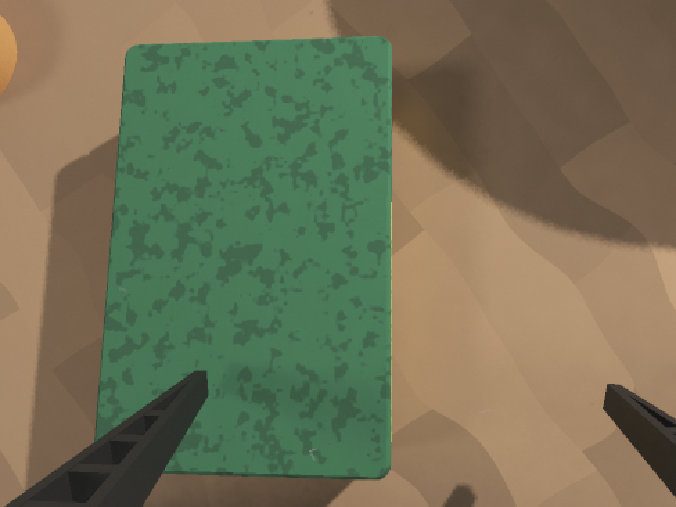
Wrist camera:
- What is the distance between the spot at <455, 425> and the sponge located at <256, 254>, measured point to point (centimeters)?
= 7.5
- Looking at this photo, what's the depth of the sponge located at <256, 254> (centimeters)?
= 11.8
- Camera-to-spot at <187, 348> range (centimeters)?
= 11.6
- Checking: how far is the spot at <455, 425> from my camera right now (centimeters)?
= 13.2
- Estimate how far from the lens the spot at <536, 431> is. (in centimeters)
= 12.9
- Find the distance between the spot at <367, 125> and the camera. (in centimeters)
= 12.0
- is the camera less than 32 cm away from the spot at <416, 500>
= yes
